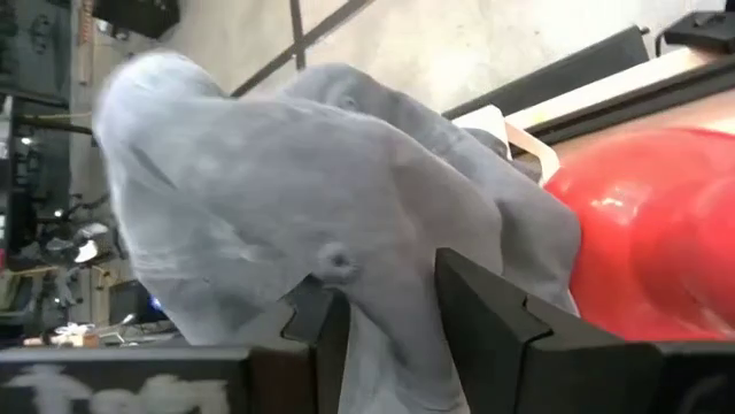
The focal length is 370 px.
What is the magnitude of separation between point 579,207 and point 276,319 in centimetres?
15.3

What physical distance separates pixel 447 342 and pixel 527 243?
6.9 centimetres

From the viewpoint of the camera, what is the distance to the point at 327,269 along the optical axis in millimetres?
88

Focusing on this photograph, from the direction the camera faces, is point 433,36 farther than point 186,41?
No

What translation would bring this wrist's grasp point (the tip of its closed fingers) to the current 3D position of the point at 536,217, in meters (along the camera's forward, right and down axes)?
(0.041, 0.058, -0.013)

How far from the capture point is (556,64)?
2.269 feet

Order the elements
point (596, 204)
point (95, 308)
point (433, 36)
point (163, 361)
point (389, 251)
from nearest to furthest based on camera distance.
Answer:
point (163, 361)
point (389, 251)
point (596, 204)
point (433, 36)
point (95, 308)

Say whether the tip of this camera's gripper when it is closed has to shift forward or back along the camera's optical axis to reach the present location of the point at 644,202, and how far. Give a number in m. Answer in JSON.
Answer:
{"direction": "forward", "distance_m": 0.036}

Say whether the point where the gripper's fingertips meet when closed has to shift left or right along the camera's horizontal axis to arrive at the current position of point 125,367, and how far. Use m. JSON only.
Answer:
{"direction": "left", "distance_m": 0.032}

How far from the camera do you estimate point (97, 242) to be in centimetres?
362.2

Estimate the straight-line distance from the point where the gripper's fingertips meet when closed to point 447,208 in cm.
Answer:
2.2

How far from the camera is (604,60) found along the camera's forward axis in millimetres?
636

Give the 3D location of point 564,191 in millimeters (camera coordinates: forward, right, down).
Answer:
(181, 96, -7)

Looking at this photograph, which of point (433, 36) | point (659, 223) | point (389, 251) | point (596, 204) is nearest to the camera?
point (389, 251)

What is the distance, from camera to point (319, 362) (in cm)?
6.0

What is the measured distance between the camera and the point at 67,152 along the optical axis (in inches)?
162.74

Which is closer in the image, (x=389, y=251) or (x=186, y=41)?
(x=389, y=251)

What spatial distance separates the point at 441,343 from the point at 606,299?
3.91 inches

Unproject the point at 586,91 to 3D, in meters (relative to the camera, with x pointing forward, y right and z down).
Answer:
(0.330, 0.195, -0.101)

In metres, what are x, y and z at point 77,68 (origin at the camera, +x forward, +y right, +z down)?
(3.905, -3.037, -1.439)

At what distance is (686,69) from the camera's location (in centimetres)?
28.2

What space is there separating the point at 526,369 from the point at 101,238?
14.578 ft

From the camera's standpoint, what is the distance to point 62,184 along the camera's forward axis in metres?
4.08

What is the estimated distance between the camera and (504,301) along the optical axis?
73mm

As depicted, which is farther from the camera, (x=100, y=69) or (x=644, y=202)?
(x=100, y=69)

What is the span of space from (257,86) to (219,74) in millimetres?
490

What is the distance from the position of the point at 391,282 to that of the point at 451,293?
1.5 centimetres
